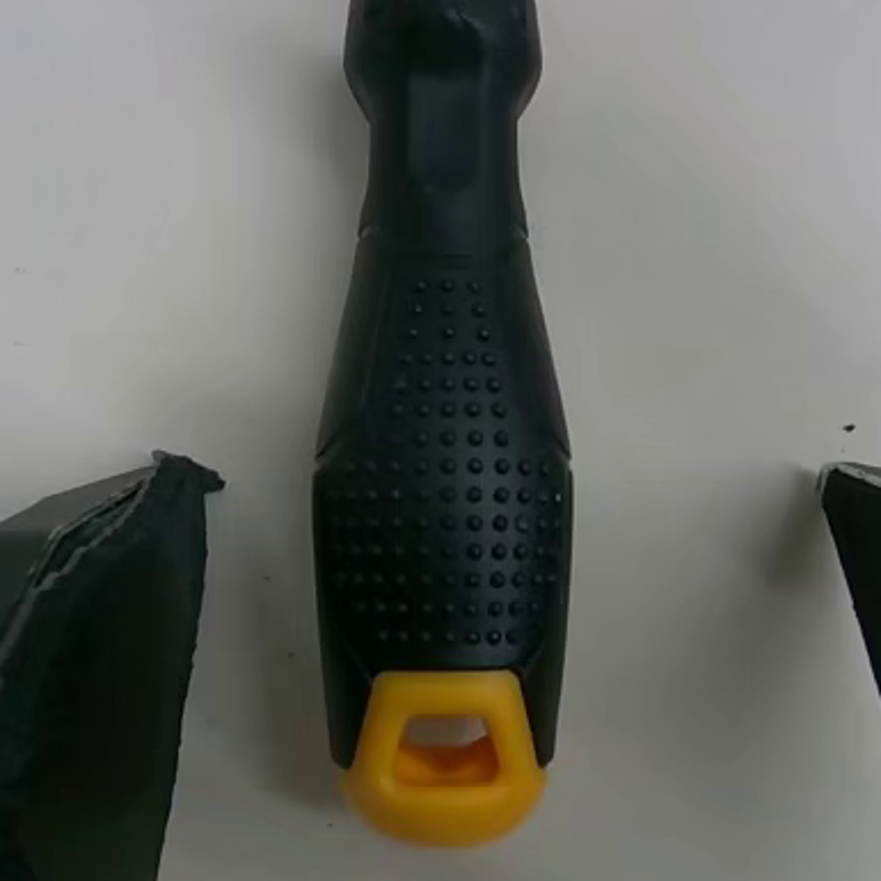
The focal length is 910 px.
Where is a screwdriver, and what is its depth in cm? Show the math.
Location: (445, 433)
Edges: (326, 398), (559, 398)
Size in pixels = 559 − 326 = 233 px
Real size ≈ 2.2 cm
Depth = focal length × real size ÷ size in pixels = 910 × 2.2 ÷ 233 = 8.6 cm
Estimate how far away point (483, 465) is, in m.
0.08
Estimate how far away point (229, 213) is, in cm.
10.1
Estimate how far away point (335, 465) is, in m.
0.08
